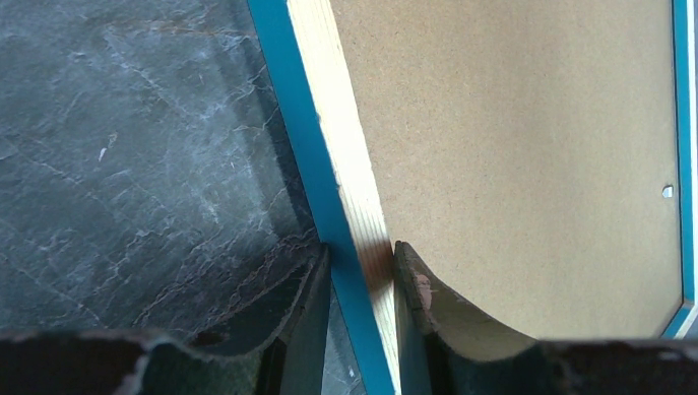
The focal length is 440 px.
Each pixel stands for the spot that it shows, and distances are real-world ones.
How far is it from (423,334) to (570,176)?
0.652 feet

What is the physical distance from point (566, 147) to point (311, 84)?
16.7 cm

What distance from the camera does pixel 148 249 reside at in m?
0.119

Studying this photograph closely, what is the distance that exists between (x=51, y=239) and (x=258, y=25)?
3.05 inches

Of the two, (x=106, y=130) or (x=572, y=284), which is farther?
(x=572, y=284)

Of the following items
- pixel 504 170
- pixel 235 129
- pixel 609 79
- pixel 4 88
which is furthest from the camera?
pixel 609 79

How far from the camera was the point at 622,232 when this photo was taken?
0.289 metres

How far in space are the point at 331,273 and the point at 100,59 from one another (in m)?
0.092

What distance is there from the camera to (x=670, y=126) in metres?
0.330

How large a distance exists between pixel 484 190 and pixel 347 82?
0.291ft

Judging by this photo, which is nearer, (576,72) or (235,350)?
(235,350)

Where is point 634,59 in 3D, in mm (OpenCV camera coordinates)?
(187, -90, 278)

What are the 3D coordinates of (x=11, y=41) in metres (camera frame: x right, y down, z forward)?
(-0.075, -0.035, 0.099)

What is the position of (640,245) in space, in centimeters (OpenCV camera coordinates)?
(21.4, 3.5, 31.2)

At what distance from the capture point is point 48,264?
0.106 metres

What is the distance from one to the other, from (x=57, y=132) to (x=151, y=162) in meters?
0.022

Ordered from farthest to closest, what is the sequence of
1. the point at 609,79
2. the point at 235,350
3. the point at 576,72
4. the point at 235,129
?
the point at 609,79
the point at 576,72
the point at 235,129
the point at 235,350

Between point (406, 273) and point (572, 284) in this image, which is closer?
point (406, 273)

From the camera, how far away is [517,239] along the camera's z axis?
0.211 metres

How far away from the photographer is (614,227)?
280 millimetres

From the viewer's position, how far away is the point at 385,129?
0.154 m

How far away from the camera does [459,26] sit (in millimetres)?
172

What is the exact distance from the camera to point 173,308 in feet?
0.408
